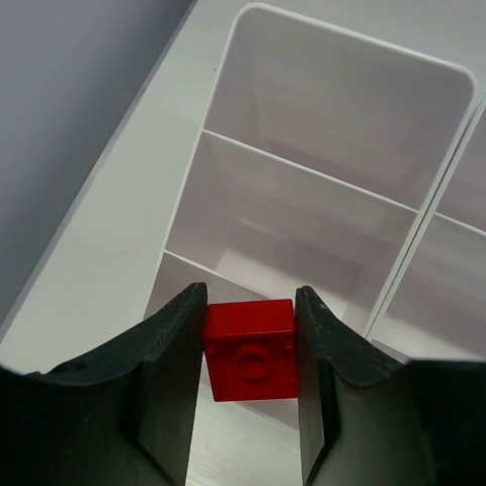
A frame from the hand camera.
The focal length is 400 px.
If this photo were flipped vertically, which side would the white divided tray at 347,41 be on, left or right? Return JSON.
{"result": "right"}

In a left-to-right mirrored copy of this picture, which half holds the part of the white divided tray at 347,41: right or left? Return JSON.
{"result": "left"}

